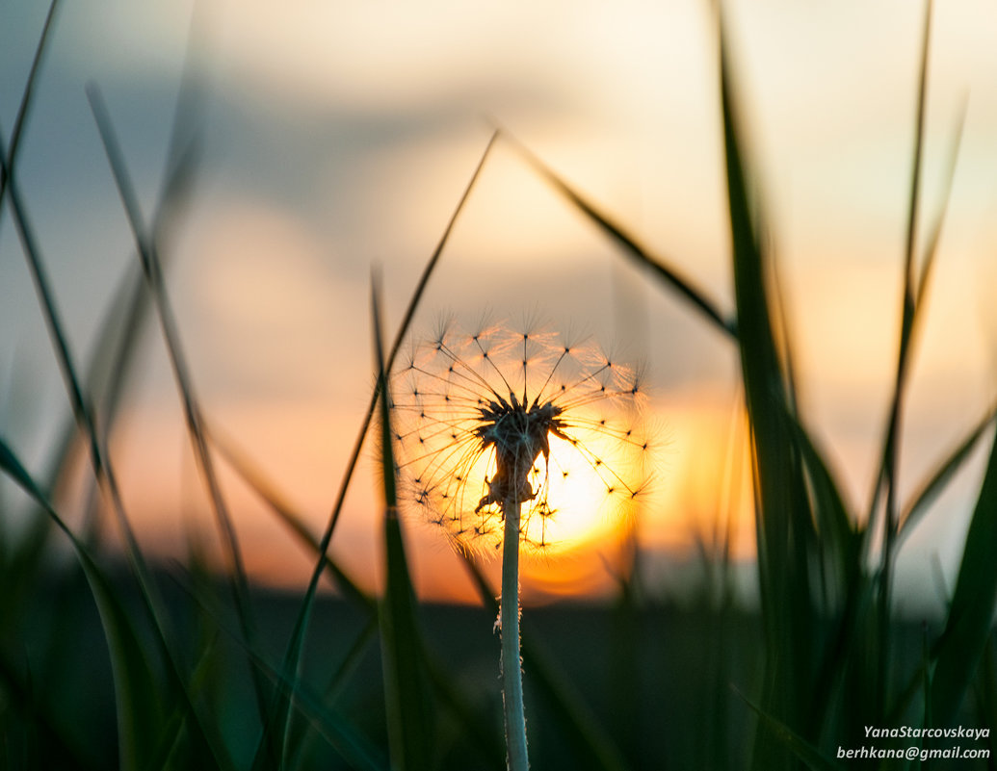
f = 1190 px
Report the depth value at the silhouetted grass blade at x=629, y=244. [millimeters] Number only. 203
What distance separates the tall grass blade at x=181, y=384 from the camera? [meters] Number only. 0.225
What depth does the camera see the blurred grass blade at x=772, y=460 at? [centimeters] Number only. 18.6
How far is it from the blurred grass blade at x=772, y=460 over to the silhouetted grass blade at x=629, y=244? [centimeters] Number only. 4.5
